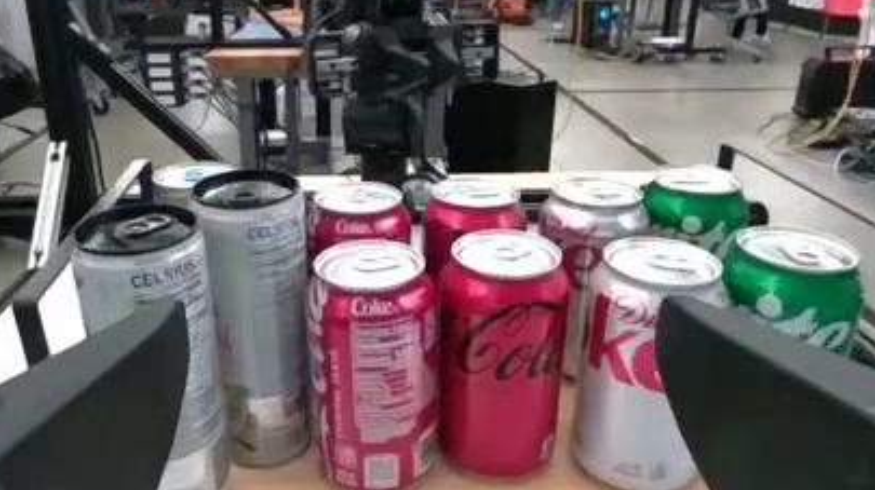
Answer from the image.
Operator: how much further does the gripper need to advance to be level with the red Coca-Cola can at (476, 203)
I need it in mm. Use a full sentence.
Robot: The gripper's remaining advance to be level with the red Coca-Cola can at (476, 203) is 299 mm.
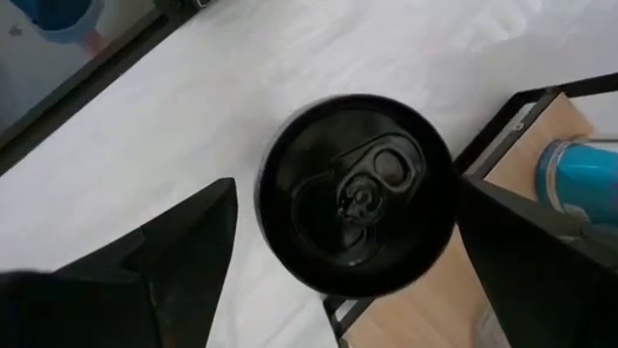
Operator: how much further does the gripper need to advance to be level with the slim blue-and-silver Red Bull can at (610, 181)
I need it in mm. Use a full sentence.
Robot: The gripper's remaining advance to be level with the slim blue-and-silver Red Bull can at (610, 181) is 62 mm.
